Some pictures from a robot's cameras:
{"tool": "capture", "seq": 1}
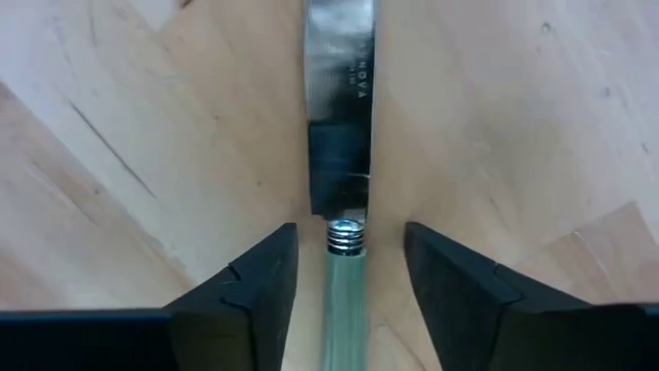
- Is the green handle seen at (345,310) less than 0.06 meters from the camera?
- No.
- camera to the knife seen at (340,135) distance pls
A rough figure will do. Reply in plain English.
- It's roughly 0.09 meters from the lens.
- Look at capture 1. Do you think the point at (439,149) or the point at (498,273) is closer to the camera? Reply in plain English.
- It looks like the point at (498,273) is nearer.
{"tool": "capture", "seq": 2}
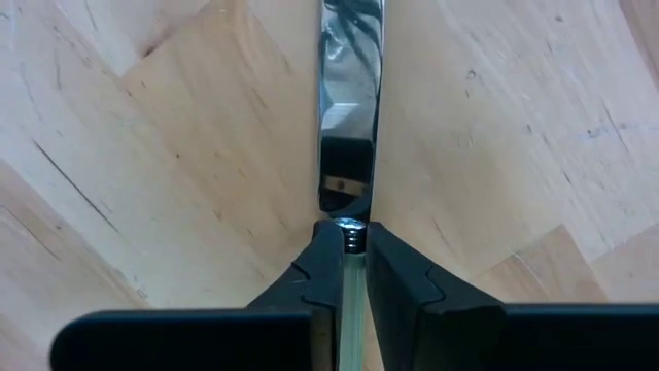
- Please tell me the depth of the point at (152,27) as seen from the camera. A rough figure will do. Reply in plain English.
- Its depth is about 0.09 meters.
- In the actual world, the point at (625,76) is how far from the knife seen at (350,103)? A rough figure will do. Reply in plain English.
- Straight line: 0.08 meters.
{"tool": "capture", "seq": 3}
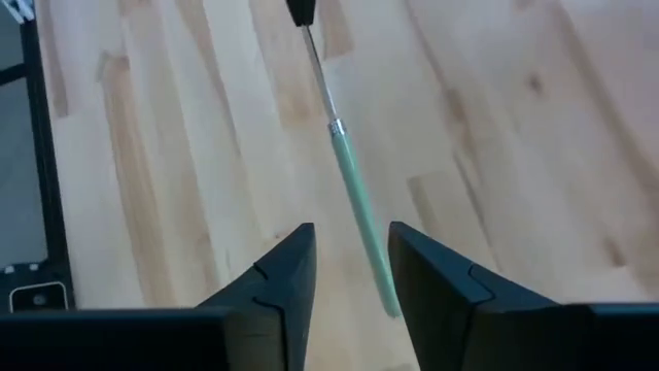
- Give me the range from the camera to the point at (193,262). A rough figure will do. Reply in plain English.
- It's about 0.29 meters away.
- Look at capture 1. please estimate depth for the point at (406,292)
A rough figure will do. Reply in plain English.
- Around 0.11 meters.
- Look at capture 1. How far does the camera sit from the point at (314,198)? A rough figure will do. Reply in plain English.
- Depth: 0.09 meters.
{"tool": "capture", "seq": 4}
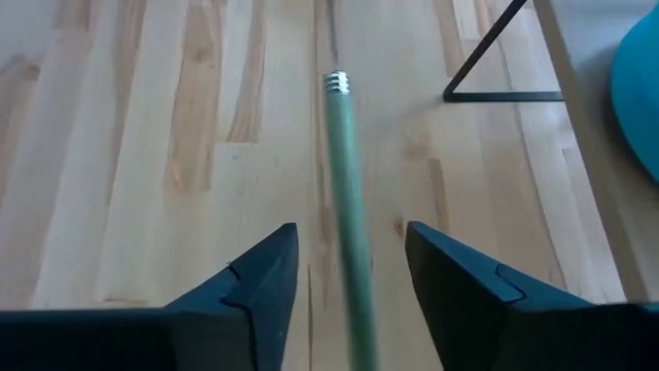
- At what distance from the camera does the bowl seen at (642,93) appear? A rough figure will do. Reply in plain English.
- It's roughly 0.16 meters from the lens.
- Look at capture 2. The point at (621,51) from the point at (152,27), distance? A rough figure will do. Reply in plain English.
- Best guess: 0.13 meters.
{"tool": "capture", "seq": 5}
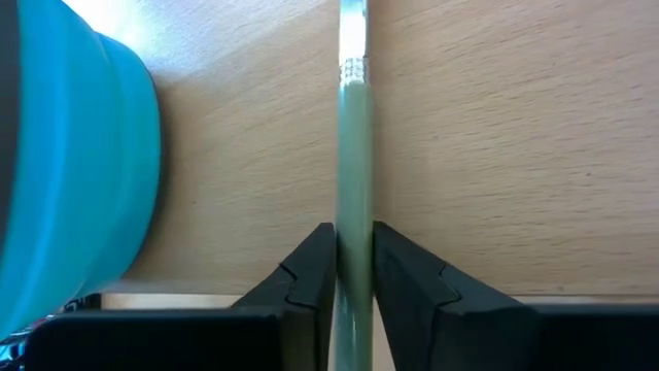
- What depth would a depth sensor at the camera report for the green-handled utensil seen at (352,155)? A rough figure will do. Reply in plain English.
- Depth: 0.10 meters.
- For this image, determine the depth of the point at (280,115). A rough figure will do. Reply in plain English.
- Looks like 0.13 meters.
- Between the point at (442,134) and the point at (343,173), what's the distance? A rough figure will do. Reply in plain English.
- 0.03 meters or so.
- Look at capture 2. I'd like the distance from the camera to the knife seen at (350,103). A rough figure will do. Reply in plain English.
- Roughly 0.10 meters from the viewpoint.
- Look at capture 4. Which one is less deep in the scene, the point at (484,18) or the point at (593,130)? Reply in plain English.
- the point at (593,130)
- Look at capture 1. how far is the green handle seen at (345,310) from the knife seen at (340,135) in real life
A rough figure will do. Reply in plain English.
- It's about 0.06 meters.
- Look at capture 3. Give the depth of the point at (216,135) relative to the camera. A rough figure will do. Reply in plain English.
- 0.31 meters, roughly.
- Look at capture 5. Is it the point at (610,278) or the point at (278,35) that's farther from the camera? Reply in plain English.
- the point at (278,35)
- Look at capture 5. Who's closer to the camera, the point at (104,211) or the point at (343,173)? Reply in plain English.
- Looks like the point at (343,173).
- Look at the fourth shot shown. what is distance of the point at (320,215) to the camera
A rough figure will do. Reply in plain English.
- 0.30 meters or so.
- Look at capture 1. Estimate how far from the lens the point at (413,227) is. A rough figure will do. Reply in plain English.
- 0.10 meters.
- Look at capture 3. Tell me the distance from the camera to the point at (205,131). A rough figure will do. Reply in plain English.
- 0.31 meters, roughly.
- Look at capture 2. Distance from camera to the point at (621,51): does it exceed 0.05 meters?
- Yes.
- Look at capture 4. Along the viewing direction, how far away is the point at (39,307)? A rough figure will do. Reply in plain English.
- Somewhere near 0.26 meters.
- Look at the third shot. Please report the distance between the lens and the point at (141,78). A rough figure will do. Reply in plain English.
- It's about 0.34 meters away.
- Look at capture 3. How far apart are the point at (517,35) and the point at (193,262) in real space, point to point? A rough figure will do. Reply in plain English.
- approx 0.34 meters
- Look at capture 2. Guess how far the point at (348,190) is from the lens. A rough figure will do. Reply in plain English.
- Somewhere near 0.10 meters.
